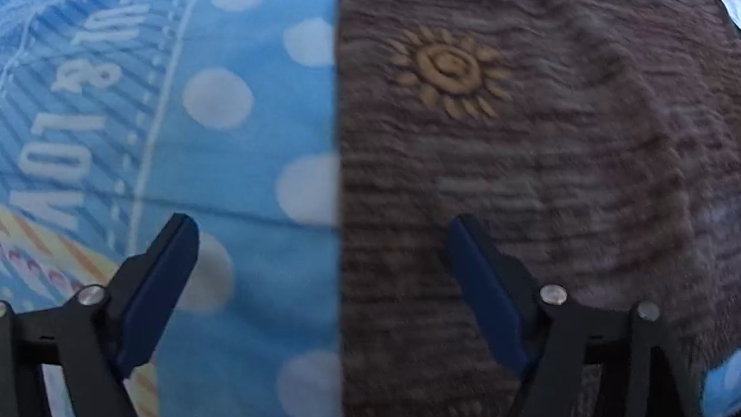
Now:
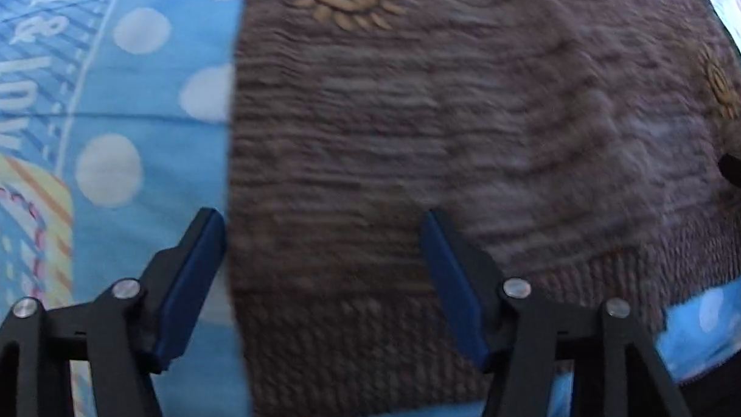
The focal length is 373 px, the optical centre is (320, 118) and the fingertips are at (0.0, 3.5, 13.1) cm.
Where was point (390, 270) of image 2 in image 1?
[492, 374]
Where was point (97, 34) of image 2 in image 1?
[160, 95]
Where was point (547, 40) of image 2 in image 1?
[640, 133]
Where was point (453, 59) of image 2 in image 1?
[558, 156]
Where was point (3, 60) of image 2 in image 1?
[45, 112]
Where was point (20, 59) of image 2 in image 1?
[67, 114]
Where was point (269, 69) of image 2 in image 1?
[382, 169]
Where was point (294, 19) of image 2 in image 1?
[399, 101]
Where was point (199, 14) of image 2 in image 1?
[286, 83]
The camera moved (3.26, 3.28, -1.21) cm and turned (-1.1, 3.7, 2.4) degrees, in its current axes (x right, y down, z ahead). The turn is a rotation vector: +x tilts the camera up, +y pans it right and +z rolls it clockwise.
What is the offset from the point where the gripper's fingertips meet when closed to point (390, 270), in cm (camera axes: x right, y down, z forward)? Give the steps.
In image 1: (492, 374)
Lens distortion: too large to triangulate
Depth by eye: about 10.6 cm
Right of the camera: about 2.2 cm
Down from the camera: about 4.7 cm
From the fingertips = (right, down, depth) - fingertips = (2.2, 4.7, 10.6) - (0.0, 3.5, 13.1) = (2.2, 1.2, -2.5) cm
If I closed now, would that point be between the fingertips? maybe
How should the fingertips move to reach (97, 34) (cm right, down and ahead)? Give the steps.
In image 1: (160, 95)
Lens distortion: too large to triangulate
Depth by eye: about 16.2 cm
Right of the camera: about -11.4 cm
Down from the camera: about -4.3 cm
From the fingertips = (right, down, depth) - fingertips = (-11.4, -4.3, 16.2) - (0.0, 3.5, 13.1) = (-11.4, -7.8, 3.1) cm
If I closed now, would that point be between the fingertips? no
